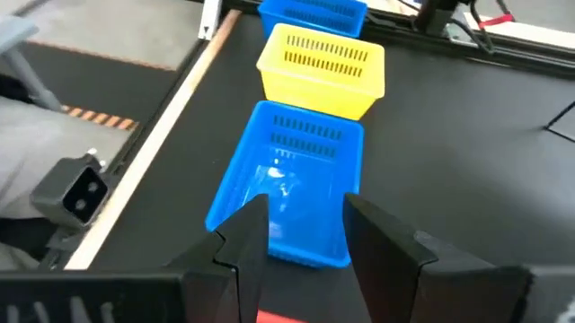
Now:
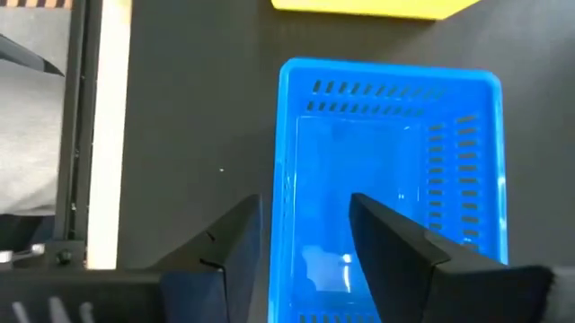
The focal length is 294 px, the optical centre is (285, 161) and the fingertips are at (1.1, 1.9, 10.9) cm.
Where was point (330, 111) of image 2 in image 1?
[283, 144]
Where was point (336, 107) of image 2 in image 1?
[286, 140]
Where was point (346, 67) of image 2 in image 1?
[291, 108]
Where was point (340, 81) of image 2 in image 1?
[286, 116]
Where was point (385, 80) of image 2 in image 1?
[311, 119]
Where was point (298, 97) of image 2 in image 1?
[264, 127]
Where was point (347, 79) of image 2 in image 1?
[290, 116]
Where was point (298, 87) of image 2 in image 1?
[264, 118]
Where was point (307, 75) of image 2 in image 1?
[271, 110]
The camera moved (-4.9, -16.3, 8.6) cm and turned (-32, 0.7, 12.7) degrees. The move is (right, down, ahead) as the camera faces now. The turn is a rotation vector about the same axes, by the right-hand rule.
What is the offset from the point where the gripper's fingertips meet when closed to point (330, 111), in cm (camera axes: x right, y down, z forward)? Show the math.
In image 1: (283, 144)
Lens distortion: small
Corrected for the turn = (283, 144) rotated by (32, -0.7, -12.7) degrees = (253, -44)
Shift in y = -44 - 111 = -155 px
Pixels from centre = -44 - 161 = -205 px
Depth = (focal length * move down - pixels from centre * move ahead) / shift = (294 * (-16.3) - (-205) * 8.6) / (-155) = (-4792.2 - (-1763)) / (-155) = -3029.2 / (-155) = 19.5 cm
Right of the camera = (x - centre x) * depth / focal length = (330 - 285) * 19.5 / 294 = 3.0 cm
Down from the camera = (y - centre y) * depth / focal length = (111 - 161) * 19.5 / 294 = -3.3 cm
Offset = (right, down, depth) - fingertips = (3.0, -3.3, 19.5) - (1.1, 1.9, 10.9) = (1.9, -5.2, 8.6) cm
Is that point where the fingertips would close? no
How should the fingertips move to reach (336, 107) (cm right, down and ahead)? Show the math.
In image 1: (286, 140)
Lens distortion: small
Corrected for the turn = (286, 140) rotated by (32, -0.7, -12.7) degrees = (255, -51)
Shift in y = -51 - 107 = -158 px
Pixels from centre = -51 - 161 = -212 px
Depth = (focal length * move down - pixels from centre * move ahead) / shift = (294 * (-16.3) - (-212) * 8.6) / (-158) = (-4792.2 - (-1823.2)) / (-158) = -2969 / (-158) = 18.8 cm
Right of the camera = (x - centre x) * depth / focal length = (336 - 285) * 18.8 / 294 = 3.3 cm
Down from the camera = (y - centre y) * depth / focal length = (107 - 161) * 18.8 / 294 = -3.5 cm
Offset = (right, down, depth) - fingertips = (3.3, -3.5, 18.8) - (1.1, 1.9, 10.9) = (2.2, -5.4, 7.9) cm
Is that point where the fingertips would close? no
